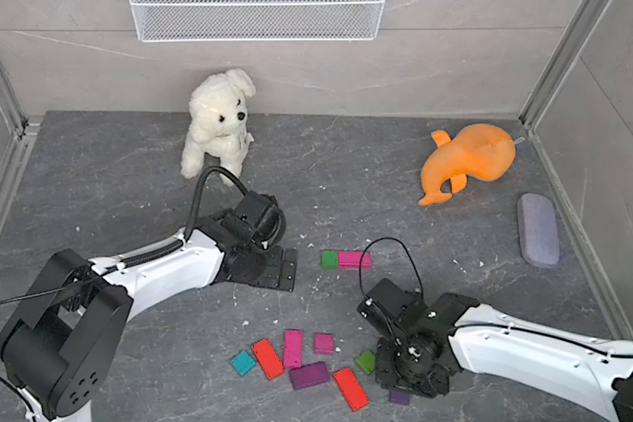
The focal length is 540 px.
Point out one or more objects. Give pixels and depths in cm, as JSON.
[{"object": "red block", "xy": [272, 365], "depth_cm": 87.4}, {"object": "white plush dog", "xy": [218, 102], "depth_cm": 98.2}, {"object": "purple glasses case", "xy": [538, 218], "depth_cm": 102.9}, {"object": "upright magenta block", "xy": [292, 339], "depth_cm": 90.2}, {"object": "purple block flat", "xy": [314, 372], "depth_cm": 86.7}, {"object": "orange toy watering can", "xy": [482, 152], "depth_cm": 107.4}]
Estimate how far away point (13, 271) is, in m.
0.994
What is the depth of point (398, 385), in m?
0.765
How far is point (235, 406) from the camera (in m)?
0.838
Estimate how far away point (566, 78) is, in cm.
115.2
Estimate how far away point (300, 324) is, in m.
0.922
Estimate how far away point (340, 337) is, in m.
0.907
